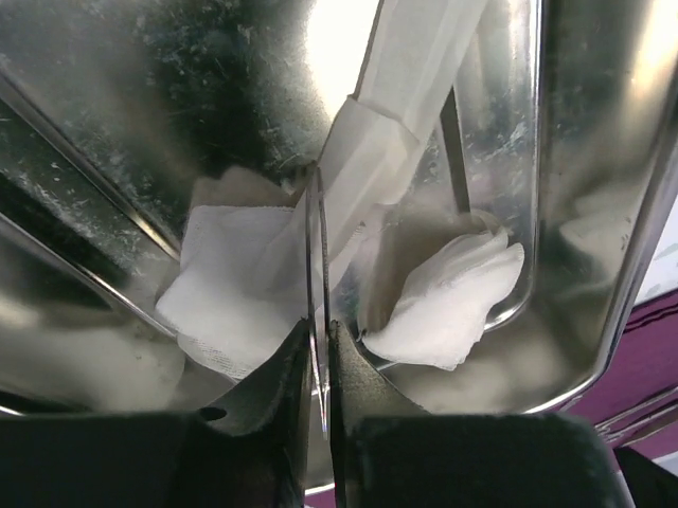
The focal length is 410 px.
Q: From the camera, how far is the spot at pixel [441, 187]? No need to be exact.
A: 13 cm
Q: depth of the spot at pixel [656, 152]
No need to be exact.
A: 9 cm
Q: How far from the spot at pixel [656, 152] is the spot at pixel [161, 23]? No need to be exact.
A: 11 cm
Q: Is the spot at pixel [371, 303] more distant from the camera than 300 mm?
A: no
